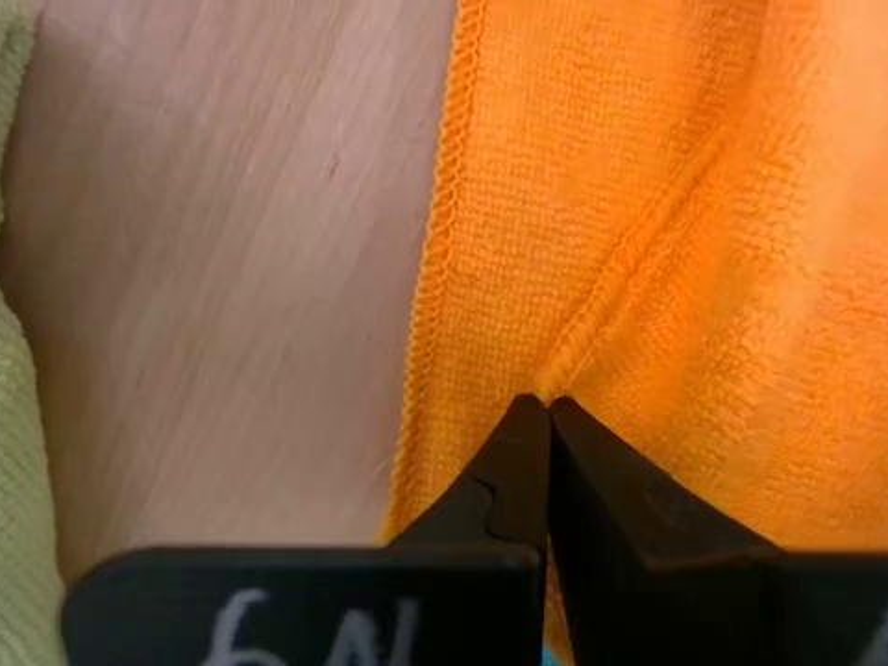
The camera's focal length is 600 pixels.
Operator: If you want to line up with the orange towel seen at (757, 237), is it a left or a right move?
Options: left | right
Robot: right
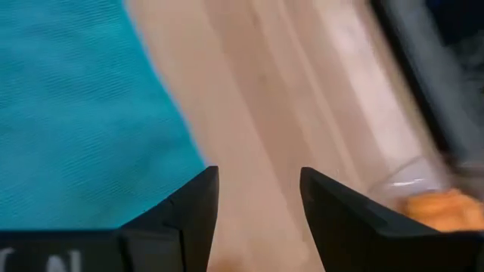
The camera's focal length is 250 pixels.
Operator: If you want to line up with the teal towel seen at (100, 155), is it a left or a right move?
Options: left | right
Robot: left
